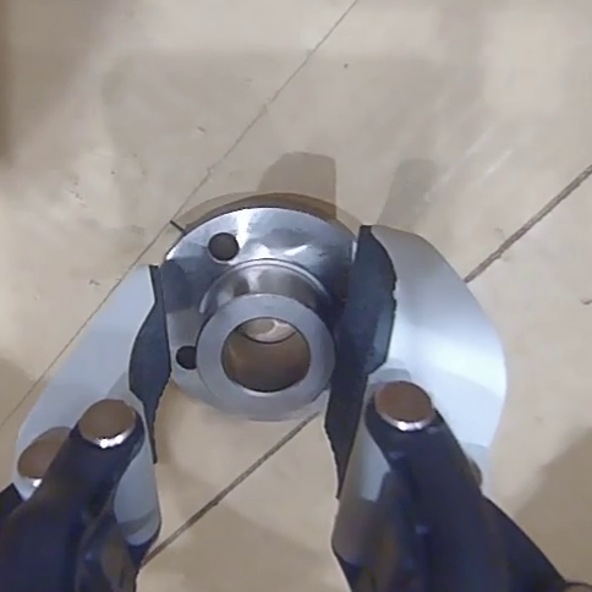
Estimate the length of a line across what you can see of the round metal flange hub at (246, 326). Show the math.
Real size ≈ 4.8 cm
Endpoints: (232, 414), (267, 203)
Size in the image = √((267 − 232)² + (414 − 203)²) = 214 px
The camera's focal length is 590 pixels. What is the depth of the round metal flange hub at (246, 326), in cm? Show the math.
Distance from the camera = focal length × real size / size in the image = 590 × 4.8 / 214 = 13.2 cm
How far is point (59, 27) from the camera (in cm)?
11.7
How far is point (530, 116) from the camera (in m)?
0.119
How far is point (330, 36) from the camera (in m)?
0.115
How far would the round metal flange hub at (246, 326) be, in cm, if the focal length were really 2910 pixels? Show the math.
Distance from the camera = focal length × real size / size in the image = 2910 × 4.8 / 214 = 65.3 cm
